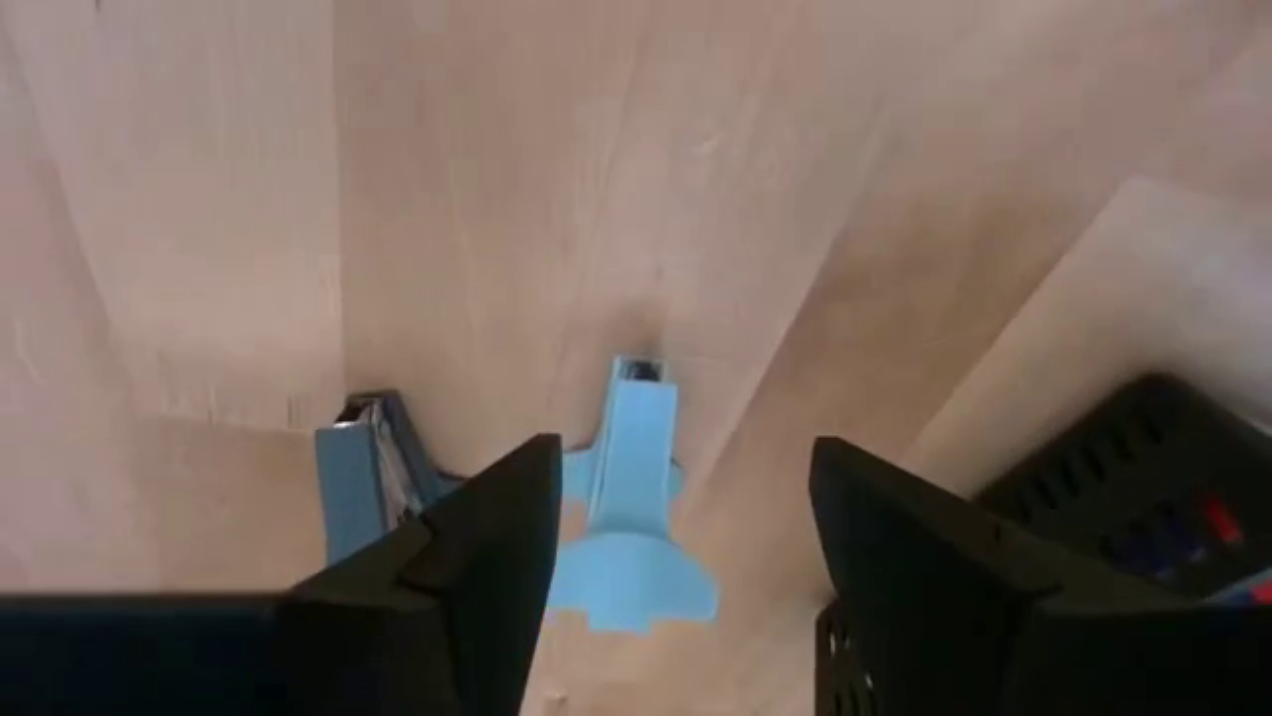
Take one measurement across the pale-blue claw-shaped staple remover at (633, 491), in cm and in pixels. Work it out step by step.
Physical size: about 5.8 cm
Edge pixels: (633, 358), (633, 631)
Size in the image = 631 - 358 = 273 px
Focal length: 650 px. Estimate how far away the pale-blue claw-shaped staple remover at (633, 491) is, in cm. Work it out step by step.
Distance = focal length * physical size / size in the image = 650 * 5.8 / 273 = 13.8 cm
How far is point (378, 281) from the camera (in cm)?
12.5
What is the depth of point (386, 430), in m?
0.141
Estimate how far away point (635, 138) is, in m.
0.109
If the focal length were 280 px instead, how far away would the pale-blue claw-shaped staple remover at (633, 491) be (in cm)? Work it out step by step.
Distance = focal length * physical size / size in the image = 280 * 5.8 / 273 = 5.9 cm
